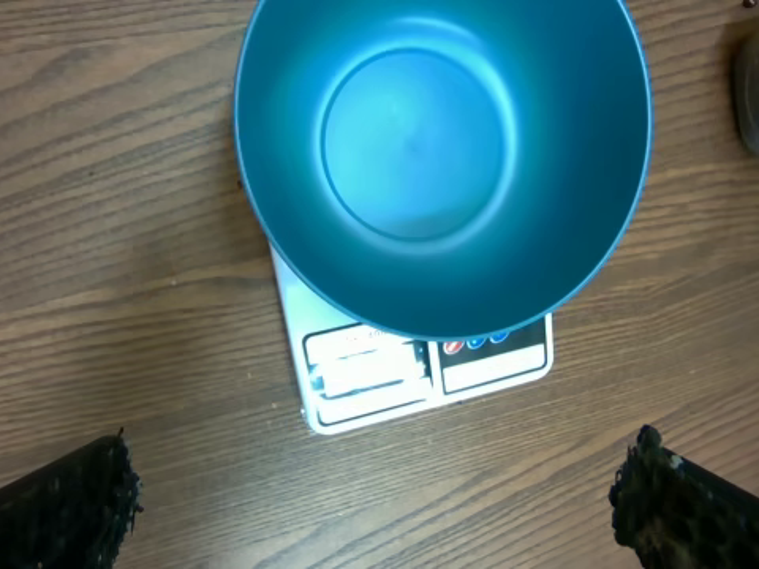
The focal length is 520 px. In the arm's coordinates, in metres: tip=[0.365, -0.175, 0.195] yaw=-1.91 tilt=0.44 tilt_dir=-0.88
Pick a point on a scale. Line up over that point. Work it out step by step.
Scale: pixel (377, 376)
Where the gripper would land: (303, 321)
Offset right in the image ≈ 0.041 m
Offset up in the image ≈ -0.032 m
Image right, in the arm's axes = (cos(yaw), sin(yaw)) = (cos(-1.91), sin(-1.91)) = (-0.333, -0.943)
Image up, in the arm's axes = (-sin(yaw), cos(yaw)) = (0.943, -0.333)
Move = offset right × image right + offset up × image up = 0.041 × (-0.333, -0.943) + (-0.032) × (0.943, -0.333) = (-0.044, -0.028) m
Goal = tip + move = (0.365, -0.175) + (-0.044, -0.028) = (0.321, -0.203) m
Distance to move = √((-0.044)² + (-0.028)²) = 0.052 m
Lined up already (within 0.02 m)? 0.052 ≥ 0.02, so no
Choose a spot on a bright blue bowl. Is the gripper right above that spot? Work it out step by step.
Bright blue bowl: pixel (443, 117)
Where the gripper would land: (303, 321)
Offset right in the image ≈ 0.070 m
Offset up in the image ≈ 0.106 m
Image right, in the arm's axes = (cos(yaw), sin(yaw)) = (cos(-1.91), sin(-1.91)) = (-0.333, -0.943)
Image up, in the arm's axes = (-sin(yaw), cos(yaw)) = (0.943, -0.333)
Move = offset right × image right + offset up × image up = 0.070 × (-0.333, -0.943) + 0.106 × (0.943, -0.333) = (0.077, -0.101) m
Goal = tip + move = (0.365, -0.175) + (0.077, -0.101) = (0.442, -0.276) m
Distance to move = √(0.077² + (-0.101)²) = 0.127 m
Lined up (within 0.02 m)? 0.127 ≥ 0.02, so no
